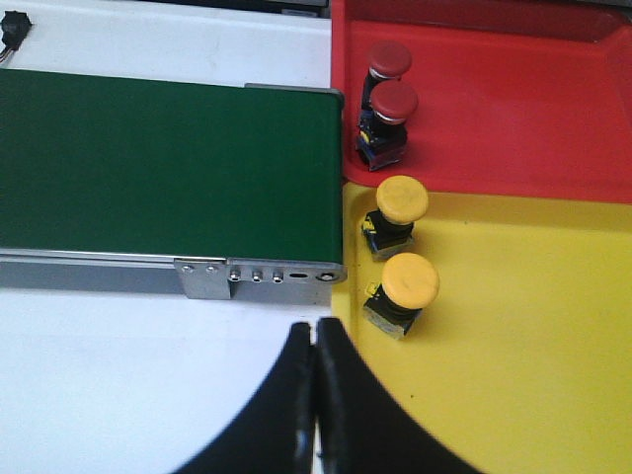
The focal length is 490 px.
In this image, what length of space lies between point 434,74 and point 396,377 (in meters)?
0.31

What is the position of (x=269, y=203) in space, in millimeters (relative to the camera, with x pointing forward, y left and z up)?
(339, 31, 15)

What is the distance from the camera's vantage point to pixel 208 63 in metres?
0.49

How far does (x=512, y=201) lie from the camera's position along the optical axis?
1.326ft

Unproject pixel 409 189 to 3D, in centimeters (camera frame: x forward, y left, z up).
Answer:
(34.3, -6.8, 2.6)

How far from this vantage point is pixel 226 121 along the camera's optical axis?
1.211 ft

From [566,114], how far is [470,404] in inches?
12.24

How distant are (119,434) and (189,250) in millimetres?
131

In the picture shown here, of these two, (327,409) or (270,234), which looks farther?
(270,234)

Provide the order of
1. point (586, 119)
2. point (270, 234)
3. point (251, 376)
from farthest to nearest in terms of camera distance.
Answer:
point (586, 119) > point (251, 376) > point (270, 234)

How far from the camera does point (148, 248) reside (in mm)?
315

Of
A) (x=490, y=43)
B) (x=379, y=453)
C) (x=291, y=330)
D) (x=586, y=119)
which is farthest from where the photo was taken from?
(x=490, y=43)

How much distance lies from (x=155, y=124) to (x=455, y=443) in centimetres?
31.1

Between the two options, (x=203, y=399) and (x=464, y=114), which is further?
(x=464, y=114)

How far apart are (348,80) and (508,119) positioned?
16.1 cm

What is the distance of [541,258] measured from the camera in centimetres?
40.8

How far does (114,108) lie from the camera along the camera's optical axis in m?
0.36

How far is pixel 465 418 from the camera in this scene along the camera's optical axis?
1.125 feet

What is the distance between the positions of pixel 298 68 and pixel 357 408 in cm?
46.1

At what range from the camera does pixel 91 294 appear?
1.214ft

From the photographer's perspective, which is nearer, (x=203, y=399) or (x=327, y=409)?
(x=327, y=409)

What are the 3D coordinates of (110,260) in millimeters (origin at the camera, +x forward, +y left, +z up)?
(315, 131, -22)

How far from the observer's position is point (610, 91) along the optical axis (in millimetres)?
510
